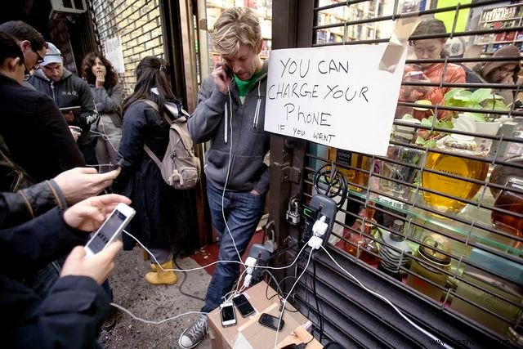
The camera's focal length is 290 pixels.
How far away from the viewer does the white smartphone near column 109, row 229 sit? Don't use digits.
=> five hundred sixty-four millimetres
wondering how long the white smartphone near column 109, row 229 is
Don't use digits.
=> one hundred twenty-eight millimetres
